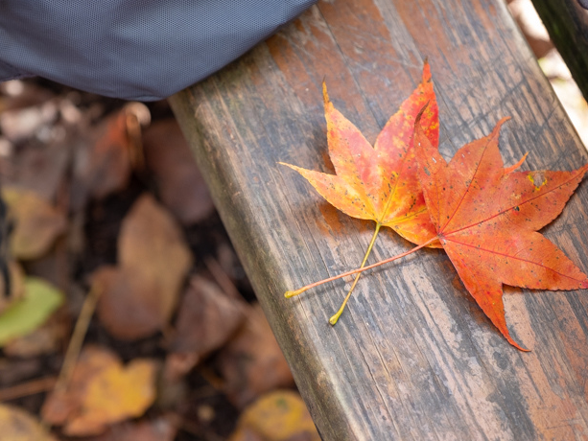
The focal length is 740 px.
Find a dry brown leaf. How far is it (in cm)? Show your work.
Pixel: (144, 273)
Endpoints: (127, 338), (159, 206)
Span in pixels = √((159 − 127)² + (338 − 206)²) = 136 px
Physical span ≈ 8.0 cm
Distance from the camera = focal length × physical span ÷ span in pixels = 740 × 8.0 ÷ 136 = 43.5 cm
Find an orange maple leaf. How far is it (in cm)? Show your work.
Pixel: (499, 221)
Endpoints: (420, 131), (549, 289)
Span in pixels = √((549 − 420)² + (289 − 131)²) = 204 px
Physical span ≈ 7.5 cm
Distance from the camera = focal length × physical span ÷ span in pixels = 740 × 7.5 ÷ 204 = 27.2 cm
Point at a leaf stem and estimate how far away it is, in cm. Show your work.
Pixel: (359, 269)
Endpoints: (286, 296), (435, 239)
Span in pixels = √((435 − 286)² + (296 − 239)²) = 160 px
Physical span ≈ 5.8 cm
Distance from the camera = focal length × physical span ÷ span in pixels = 740 × 5.8 ÷ 160 = 26.8 cm
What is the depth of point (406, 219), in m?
0.28
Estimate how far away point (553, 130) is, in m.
0.30
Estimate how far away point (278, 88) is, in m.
0.30
